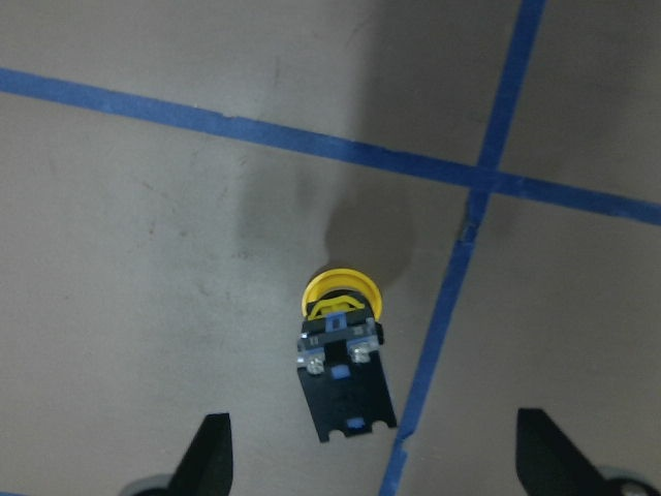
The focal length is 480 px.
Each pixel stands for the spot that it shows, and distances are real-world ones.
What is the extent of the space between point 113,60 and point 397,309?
0.498 feet

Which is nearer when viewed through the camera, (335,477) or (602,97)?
(602,97)

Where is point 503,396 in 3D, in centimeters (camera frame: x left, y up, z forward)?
(-7.9, -7.0, 22.4)

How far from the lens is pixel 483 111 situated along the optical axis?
182mm

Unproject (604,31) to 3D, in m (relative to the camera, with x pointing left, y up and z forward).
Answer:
(-0.096, 0.077, 0.169)

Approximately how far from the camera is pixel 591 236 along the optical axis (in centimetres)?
19.6

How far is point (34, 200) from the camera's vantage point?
0.661 ft

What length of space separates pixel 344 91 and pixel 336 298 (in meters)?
0.082

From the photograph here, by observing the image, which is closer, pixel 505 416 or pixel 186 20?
pixel 186 20

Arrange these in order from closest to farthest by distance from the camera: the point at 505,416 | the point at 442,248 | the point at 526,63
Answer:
the point at 526,63 → the point at 442,248 → the point at 505,416

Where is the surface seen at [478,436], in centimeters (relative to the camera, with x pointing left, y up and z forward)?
(-7.0, -9.2, 23.2)

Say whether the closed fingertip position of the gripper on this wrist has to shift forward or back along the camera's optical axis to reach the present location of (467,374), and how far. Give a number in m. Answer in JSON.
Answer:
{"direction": "forward", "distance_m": 0.059}

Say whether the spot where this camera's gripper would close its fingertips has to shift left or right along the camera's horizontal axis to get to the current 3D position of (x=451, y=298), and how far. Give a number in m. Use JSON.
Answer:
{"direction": "right", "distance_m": 0.039}

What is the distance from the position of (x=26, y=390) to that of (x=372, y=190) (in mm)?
194

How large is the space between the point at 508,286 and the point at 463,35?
0.336ft

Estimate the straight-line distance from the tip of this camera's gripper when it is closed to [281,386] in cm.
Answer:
7.7

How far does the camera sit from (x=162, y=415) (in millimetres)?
234

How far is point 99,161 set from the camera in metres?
0.195

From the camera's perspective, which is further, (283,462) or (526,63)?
(283,462)

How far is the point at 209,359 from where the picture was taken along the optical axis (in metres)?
0.223

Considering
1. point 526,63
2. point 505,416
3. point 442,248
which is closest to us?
point 526,63

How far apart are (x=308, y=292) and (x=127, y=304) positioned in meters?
0.083

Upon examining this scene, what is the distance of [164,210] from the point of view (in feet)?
0.657

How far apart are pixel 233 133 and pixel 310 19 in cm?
5.1

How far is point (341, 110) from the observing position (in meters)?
0.185

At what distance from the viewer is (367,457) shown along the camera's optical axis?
0.238m

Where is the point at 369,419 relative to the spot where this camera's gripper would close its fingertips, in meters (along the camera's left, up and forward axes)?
(0.000, 0.000, 0.001)
